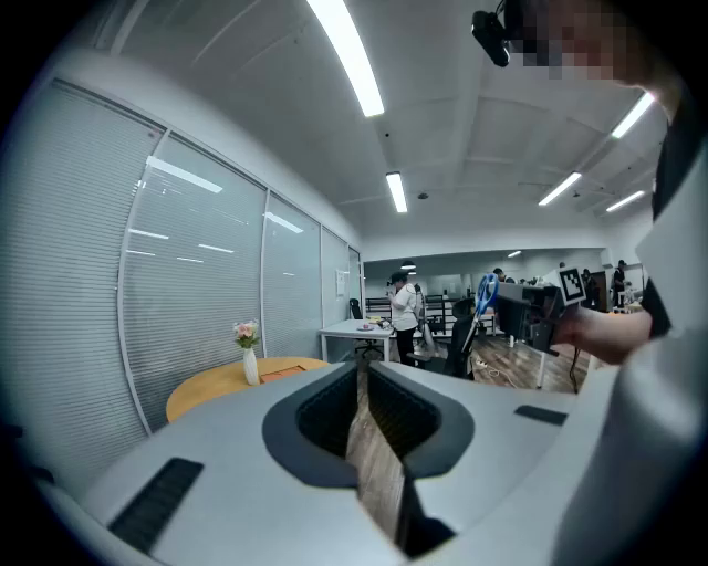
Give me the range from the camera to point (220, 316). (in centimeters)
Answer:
105.1 cm, roughly.
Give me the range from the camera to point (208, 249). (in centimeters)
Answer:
98.2 cm, roughly.
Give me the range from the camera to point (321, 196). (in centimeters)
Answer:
261.6 cm, roughly.
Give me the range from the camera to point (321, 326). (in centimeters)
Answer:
239.6 cm, roughly.
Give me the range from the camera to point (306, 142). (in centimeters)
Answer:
208.9 cm, roughly.
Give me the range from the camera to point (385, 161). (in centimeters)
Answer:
257.7 cm, roughly.
